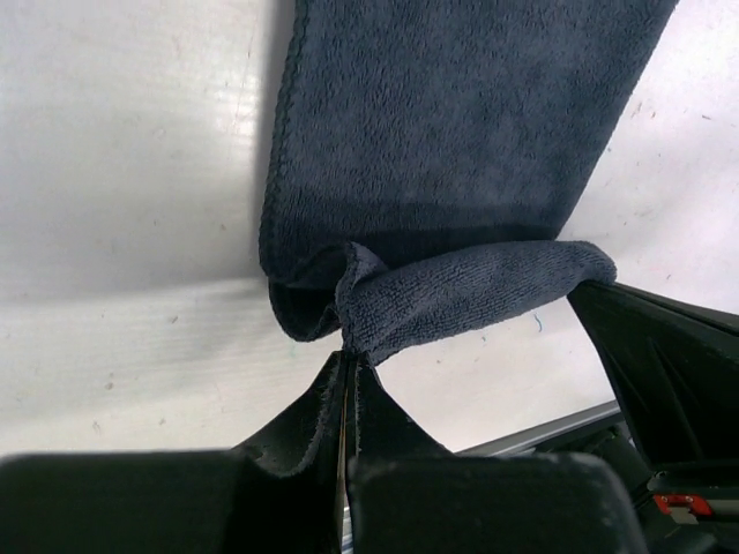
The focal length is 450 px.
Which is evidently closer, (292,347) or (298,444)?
(298,444)

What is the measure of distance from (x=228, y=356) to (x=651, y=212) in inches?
10.02

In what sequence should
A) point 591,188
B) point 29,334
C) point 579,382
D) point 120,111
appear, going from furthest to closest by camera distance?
1. point 579,382
2. point 591,188
3. point 29,334
4. point 120,111

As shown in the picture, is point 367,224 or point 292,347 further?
point 292,347

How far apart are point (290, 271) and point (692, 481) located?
169mm

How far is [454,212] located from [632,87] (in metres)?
0.089

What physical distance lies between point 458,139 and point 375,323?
7.4 centimetres

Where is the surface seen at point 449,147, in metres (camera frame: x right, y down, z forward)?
(0.026, -0.048, 0.161)

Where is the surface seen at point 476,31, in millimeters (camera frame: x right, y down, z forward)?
(31, -78, 140)

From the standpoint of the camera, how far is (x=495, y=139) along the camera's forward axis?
0.168m

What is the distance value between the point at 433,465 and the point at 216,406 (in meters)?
0.186

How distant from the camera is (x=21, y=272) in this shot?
0.127 meters

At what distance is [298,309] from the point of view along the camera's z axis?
0.172m

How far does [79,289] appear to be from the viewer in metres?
0.138

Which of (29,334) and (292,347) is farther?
(292,347)

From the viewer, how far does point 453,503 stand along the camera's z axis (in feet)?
0.102

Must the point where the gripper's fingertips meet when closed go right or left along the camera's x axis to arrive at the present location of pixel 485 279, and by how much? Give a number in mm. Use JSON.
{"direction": "right", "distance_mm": 48}

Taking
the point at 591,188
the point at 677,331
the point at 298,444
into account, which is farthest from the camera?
the point at 591,188

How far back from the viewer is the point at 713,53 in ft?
0.686

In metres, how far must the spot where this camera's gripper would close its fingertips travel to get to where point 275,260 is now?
0.042

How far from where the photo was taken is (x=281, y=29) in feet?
0.396

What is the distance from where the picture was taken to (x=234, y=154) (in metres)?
0.135

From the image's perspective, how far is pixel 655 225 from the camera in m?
0.284

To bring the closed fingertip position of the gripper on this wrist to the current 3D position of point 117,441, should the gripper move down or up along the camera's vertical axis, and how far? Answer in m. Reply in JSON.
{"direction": "down", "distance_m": 0.042}

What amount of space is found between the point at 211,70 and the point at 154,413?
0.136 m

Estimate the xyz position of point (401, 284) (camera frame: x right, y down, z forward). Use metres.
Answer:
(0.008, 0.001, 0.146)

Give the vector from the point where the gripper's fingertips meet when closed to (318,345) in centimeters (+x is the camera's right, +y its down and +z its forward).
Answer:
(-1.9, 0.5, 5.6)
